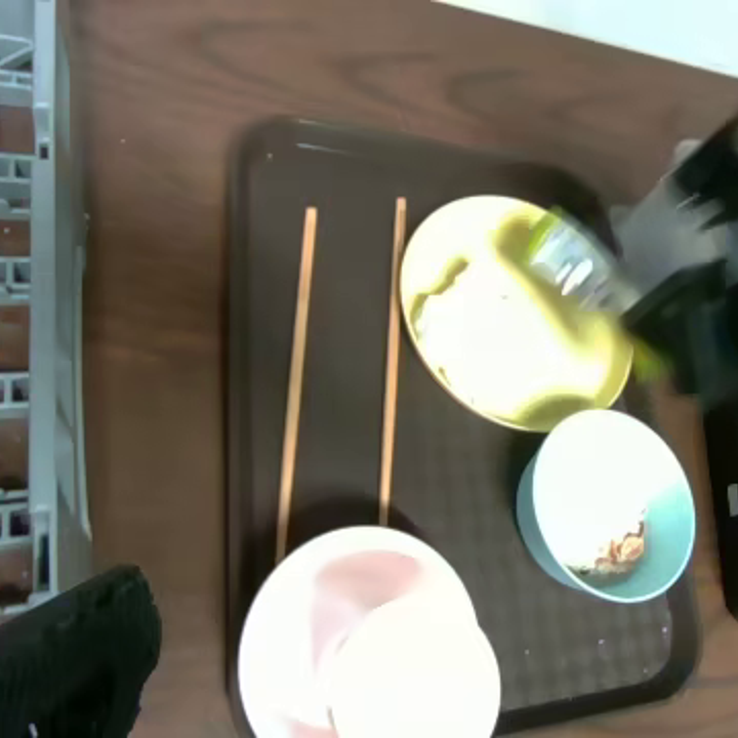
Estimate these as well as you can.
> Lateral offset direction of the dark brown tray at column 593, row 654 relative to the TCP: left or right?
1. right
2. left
1
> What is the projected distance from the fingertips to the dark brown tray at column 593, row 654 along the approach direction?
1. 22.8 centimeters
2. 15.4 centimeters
1
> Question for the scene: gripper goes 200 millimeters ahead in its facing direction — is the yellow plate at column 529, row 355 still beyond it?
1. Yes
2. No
1
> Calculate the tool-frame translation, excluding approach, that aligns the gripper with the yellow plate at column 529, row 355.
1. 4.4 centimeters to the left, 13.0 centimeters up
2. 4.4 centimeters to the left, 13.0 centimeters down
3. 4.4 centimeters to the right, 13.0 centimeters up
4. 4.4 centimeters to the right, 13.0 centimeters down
4
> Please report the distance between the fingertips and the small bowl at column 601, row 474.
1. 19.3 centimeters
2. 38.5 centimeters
2
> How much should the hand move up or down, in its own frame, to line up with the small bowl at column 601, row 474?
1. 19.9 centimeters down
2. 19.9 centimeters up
1
